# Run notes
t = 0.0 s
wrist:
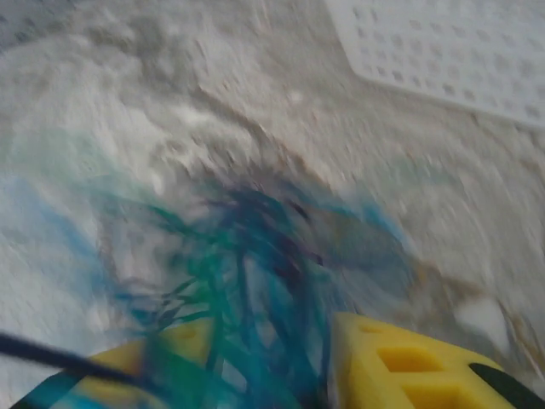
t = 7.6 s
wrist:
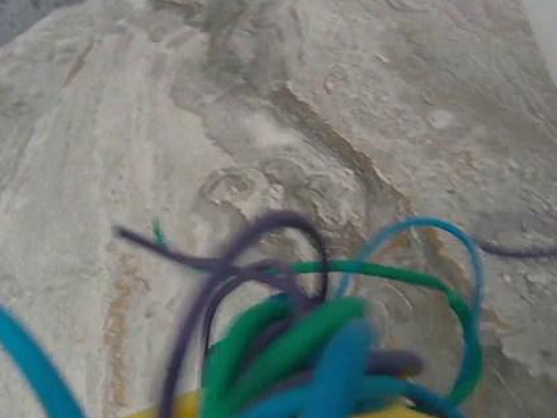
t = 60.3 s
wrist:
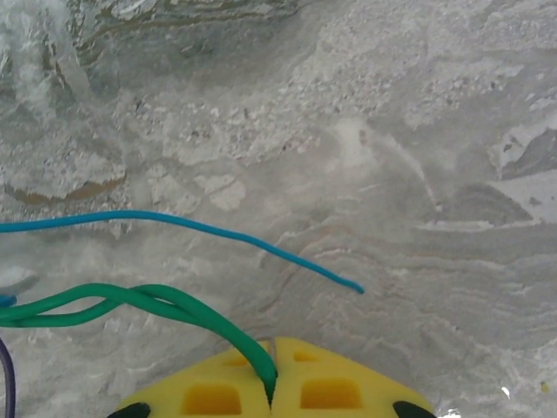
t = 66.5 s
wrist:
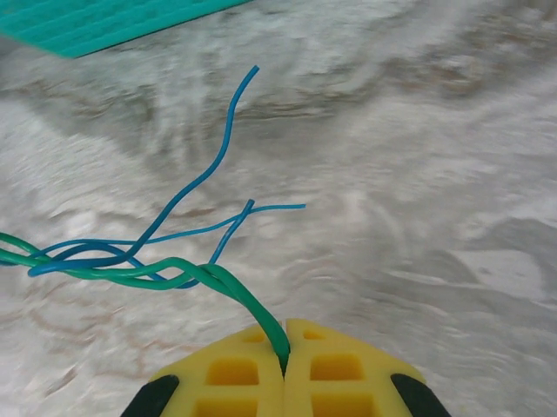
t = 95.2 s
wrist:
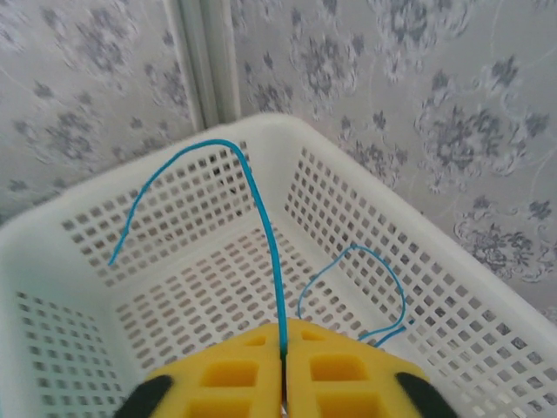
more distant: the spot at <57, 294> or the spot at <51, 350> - the spot at <57, 294>
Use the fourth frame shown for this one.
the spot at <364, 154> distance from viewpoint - 0.173 metres
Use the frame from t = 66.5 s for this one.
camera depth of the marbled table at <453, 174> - 0.159 metres
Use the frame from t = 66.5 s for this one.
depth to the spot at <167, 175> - 0.203 metres
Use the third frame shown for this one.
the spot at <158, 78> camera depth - 0.133 metres
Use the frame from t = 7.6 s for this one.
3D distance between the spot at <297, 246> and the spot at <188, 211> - 0.060 metres
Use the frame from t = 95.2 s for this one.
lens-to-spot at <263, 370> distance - 0.066 metres
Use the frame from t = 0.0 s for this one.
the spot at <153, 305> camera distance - 0.178 metres
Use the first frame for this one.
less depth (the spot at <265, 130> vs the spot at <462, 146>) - the spot at <462, 146>
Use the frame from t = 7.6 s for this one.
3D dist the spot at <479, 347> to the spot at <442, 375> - 0.014 metres
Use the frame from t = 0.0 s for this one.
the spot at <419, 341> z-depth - 0.072 metres
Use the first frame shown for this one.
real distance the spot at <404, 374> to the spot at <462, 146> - 0.170 metres
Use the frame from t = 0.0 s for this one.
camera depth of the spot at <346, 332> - 0.078 metres
